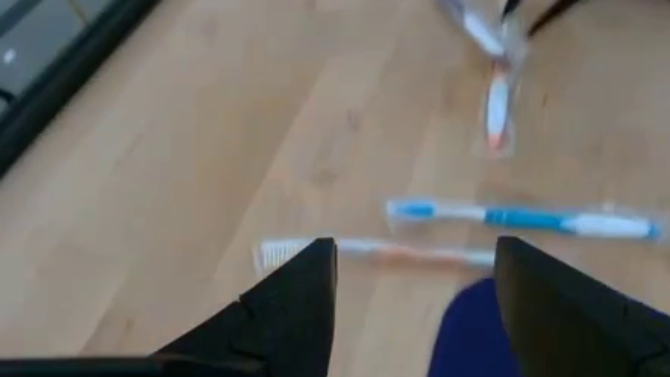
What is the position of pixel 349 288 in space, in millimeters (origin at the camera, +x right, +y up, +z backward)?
(9, -59, -295)

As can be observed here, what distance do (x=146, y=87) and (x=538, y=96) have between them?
0.302 meters

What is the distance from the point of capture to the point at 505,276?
0.097 metres

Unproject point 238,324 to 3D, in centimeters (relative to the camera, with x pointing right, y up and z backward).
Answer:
(-1.3, -1.8, -6.8)

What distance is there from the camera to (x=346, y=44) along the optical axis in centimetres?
40.0

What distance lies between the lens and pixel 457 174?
0.337 metres

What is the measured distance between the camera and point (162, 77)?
14.88 inches

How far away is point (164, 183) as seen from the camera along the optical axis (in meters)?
0.331

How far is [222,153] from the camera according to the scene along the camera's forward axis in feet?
1.127

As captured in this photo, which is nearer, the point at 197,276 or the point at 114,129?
the point at 197,276

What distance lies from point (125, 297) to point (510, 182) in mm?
254

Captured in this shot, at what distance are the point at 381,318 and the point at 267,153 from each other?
0.137 meters

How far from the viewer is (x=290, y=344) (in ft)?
0.223

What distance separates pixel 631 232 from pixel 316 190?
0.688 feet

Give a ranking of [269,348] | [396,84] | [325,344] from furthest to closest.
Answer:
[396,84] > [325,344] > [269,348]

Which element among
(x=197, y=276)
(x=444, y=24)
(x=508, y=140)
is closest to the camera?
(x=197, y=276)

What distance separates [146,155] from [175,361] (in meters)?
0.326

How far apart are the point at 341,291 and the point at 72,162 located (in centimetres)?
20.1

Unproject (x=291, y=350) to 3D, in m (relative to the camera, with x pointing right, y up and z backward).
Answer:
(-0.006, -0.022, -0.069)

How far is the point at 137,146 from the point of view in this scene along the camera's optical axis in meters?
0.345

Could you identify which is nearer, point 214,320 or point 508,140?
point 214,320

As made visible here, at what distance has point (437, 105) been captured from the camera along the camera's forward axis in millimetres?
368

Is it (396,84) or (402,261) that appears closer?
(402,261)
